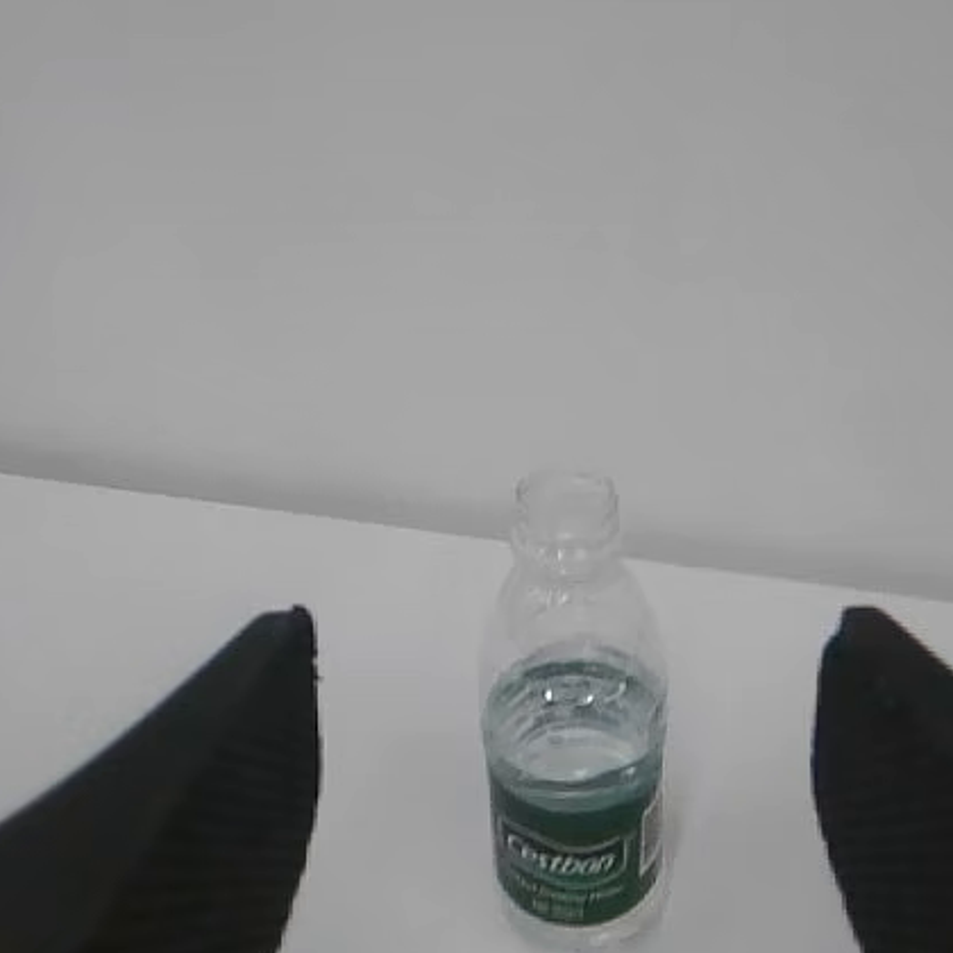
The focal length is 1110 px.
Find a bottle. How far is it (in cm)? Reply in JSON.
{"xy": [577, 824], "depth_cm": 33.8}
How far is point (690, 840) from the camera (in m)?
0.418
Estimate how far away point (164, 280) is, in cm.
56.8
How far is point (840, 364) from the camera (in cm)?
50.2
